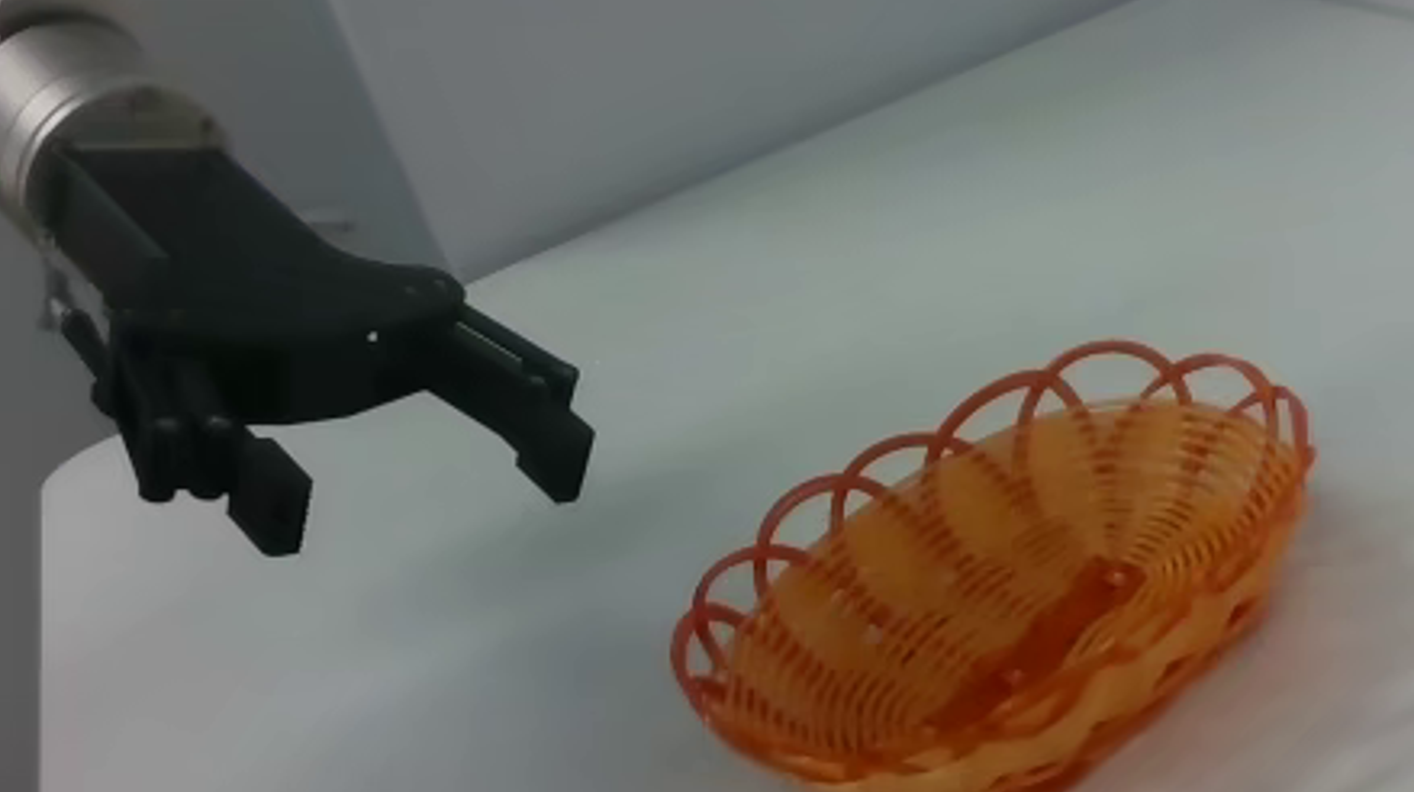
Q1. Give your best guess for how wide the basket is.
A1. Close to 16.1cm.

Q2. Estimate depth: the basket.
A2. 51.4cm.

